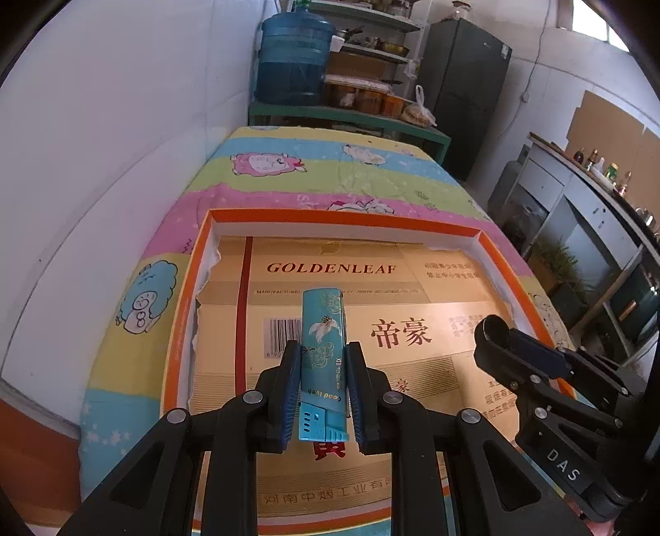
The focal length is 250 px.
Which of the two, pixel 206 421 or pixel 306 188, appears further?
pixel 306 188

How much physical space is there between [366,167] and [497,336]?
1.197ft

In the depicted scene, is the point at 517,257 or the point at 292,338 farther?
the point at 517,257

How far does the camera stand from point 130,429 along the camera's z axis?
102 millimetres

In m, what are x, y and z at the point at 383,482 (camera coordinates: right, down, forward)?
(0.034, 0.117, 0.112)

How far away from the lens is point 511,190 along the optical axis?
3.764 ft

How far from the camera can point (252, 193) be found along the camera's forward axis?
0.29 meters

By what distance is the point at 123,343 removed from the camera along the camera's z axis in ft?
0.45

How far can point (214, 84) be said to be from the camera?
330mm

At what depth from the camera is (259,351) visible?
0.15m

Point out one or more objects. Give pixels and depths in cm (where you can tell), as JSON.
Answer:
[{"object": "teal lighter", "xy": [322, 342], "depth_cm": 12.2}, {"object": "white wall", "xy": [124, 124]}, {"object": "orange-rimmed tray", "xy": [342, 219], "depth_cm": 23.4}]

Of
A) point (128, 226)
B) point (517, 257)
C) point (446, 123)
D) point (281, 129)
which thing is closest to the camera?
point (128, 226)

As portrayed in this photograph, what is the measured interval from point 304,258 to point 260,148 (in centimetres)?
31.5

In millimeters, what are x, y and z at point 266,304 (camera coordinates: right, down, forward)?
(-42, 16, 181)

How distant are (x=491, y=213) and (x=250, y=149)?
1.73 meters

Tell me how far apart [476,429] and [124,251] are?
0.861 ft

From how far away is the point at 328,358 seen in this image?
116 millimetres

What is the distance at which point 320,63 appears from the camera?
686mm
